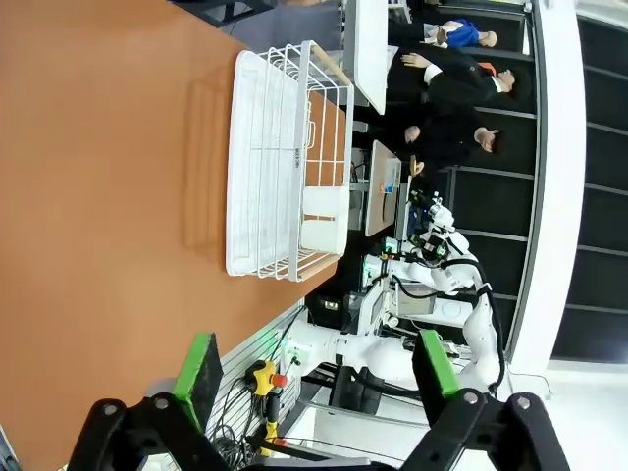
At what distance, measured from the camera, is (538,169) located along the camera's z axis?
4.11 meters

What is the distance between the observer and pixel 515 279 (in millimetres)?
4461

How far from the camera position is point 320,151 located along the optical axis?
36.36 inches

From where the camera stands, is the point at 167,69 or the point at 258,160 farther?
the point at 258,160

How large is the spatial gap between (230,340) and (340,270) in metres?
1.61

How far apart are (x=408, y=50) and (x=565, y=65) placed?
3349 mm

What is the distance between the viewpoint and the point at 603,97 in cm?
334.2

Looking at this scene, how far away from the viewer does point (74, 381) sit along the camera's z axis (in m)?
0.33

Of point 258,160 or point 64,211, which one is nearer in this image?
point 64,211

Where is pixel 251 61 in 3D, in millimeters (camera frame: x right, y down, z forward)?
(-114, -332, 594)

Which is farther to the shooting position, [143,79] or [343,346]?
[343,346]

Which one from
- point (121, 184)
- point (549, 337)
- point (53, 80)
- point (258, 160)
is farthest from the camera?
point (549, 337)

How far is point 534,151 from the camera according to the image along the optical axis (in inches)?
161.69

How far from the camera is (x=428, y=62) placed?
6.116 feet

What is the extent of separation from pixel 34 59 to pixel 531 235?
5208 mm

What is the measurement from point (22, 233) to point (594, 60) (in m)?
5.63

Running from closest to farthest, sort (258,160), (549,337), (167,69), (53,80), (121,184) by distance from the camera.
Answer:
(53,80) → (121,184) → (167,69) → (258,160) → (549,337)

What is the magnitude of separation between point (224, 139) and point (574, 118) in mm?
4889

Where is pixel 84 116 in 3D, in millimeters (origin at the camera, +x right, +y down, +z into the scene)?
(-253, -138, 320)

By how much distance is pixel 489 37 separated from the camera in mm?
2875

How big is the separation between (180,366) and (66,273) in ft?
0.91

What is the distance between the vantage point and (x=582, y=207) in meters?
3.78

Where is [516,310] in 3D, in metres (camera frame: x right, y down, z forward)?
(2.910, 0.998, 4.472)
